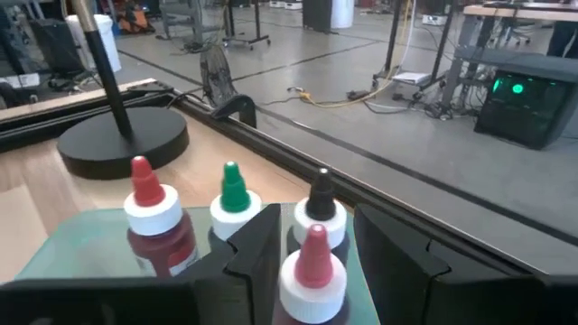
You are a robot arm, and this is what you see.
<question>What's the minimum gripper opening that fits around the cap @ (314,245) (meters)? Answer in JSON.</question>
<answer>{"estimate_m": 0.012}</answer>
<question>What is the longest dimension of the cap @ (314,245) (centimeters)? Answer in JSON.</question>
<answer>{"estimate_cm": 2.4}</answer>
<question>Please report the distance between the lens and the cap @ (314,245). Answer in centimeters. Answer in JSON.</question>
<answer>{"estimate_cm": 11.1}</answer>
